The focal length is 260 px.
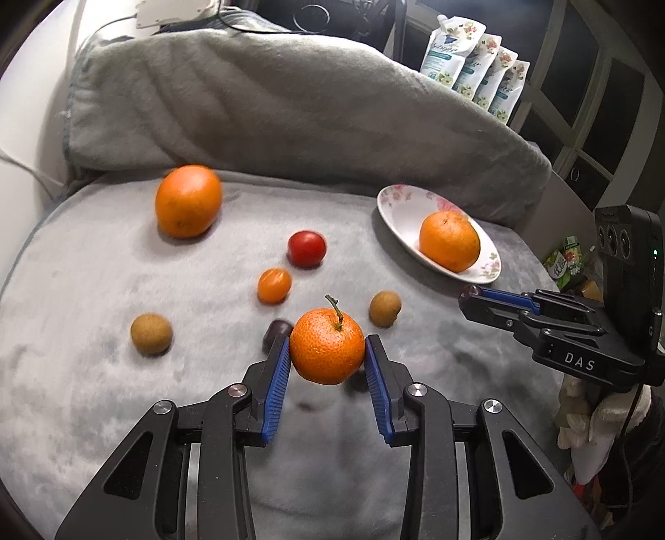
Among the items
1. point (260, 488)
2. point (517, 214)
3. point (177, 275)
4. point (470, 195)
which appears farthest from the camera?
point (517, 214)

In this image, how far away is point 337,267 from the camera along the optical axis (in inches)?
9.05

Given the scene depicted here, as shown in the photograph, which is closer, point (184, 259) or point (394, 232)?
point (184, 259)

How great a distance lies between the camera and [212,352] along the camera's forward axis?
0.485 ft

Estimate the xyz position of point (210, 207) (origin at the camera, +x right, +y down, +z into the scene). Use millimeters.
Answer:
(-100, -59, 198)

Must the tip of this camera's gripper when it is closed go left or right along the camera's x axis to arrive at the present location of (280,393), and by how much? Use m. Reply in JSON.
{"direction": "left", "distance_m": 0.018}

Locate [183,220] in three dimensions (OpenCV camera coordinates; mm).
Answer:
(-119, -46, 183)

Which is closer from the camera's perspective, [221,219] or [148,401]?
[148,401]

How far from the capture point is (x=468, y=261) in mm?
234

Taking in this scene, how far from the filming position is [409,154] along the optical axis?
0.988ft

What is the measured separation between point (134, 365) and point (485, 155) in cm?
49.9

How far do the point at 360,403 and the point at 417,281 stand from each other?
14.5 cm

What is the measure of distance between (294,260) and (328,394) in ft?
0.368

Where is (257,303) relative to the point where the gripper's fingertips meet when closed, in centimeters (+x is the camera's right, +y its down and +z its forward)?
(-5.2, -1.5, 5.3)

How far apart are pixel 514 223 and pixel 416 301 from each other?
1.388 feet

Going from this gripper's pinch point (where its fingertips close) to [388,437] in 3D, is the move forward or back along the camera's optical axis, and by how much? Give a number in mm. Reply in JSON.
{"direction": "back", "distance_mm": 65}

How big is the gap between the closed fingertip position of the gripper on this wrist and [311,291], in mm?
79

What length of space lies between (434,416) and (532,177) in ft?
1.773

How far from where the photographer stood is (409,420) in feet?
0.224

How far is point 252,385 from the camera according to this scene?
0.269ft

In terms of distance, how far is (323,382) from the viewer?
0.110m

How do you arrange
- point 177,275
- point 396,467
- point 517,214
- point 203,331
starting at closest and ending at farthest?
point 396,467 → point 203,331 → point 177,275 → point 517,214

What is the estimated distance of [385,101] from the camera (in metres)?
0.240

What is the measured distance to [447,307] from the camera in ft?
0.760

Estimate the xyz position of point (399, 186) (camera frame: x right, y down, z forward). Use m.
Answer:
(0.099, -0.124, 0.326)

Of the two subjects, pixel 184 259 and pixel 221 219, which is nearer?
pixel 184 259

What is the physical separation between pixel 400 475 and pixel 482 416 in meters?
0.096
